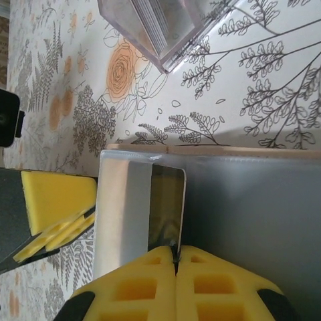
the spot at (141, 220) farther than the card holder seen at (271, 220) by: 41 millimetres
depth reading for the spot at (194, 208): 100 millimetres
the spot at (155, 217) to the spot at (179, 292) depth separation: 47 millimetres
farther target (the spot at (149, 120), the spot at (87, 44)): the spot at (87, 44)
